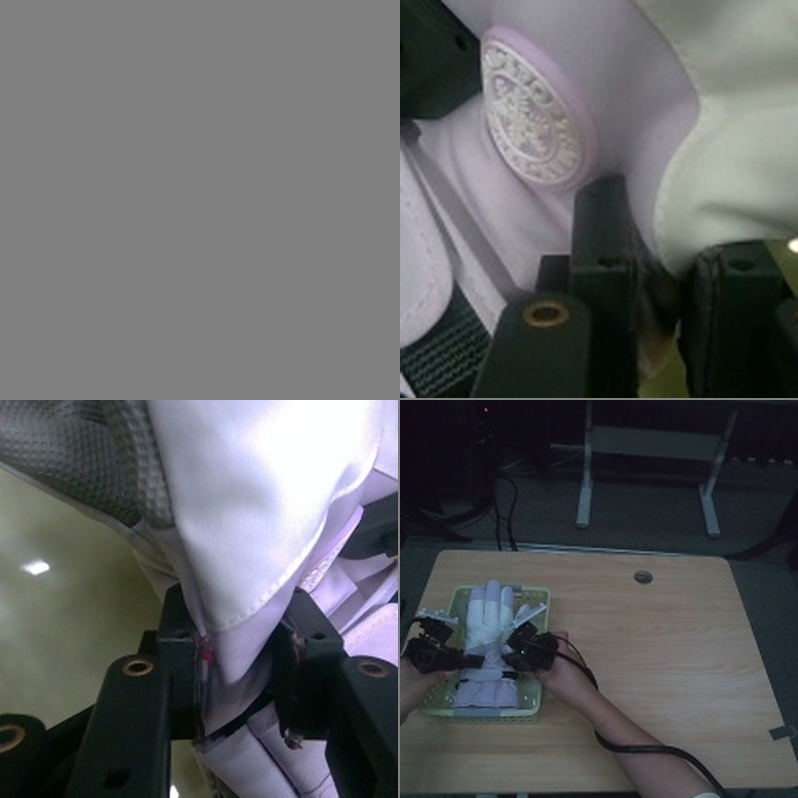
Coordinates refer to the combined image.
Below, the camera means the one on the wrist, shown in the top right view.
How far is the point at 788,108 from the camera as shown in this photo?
78mm

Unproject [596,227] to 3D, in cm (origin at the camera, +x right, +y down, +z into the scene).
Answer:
(0.0, 0.4, 8.4)

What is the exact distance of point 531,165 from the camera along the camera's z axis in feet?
0.302

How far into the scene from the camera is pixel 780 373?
6.9 centimetres

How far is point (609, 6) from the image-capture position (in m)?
0.075

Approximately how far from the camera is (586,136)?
3.44 inches

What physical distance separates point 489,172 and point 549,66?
0.024m

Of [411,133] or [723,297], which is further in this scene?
[411,133]

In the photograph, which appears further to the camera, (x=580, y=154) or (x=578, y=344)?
(x=580, y=154)

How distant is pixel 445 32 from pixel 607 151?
0.031 m

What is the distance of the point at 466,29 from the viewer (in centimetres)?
9.0

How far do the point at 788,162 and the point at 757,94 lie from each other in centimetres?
1.0

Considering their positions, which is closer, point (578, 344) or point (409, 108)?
point (578, 344)

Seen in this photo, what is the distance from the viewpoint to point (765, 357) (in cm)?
7.7

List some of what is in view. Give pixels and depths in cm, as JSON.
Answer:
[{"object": "round lilac badge", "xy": [531, 128], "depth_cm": 8.8}]

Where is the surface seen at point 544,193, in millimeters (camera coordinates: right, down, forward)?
(-9, -1, 96)

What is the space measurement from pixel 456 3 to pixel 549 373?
0.198 ft

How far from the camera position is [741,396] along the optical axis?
8.1 centimetres
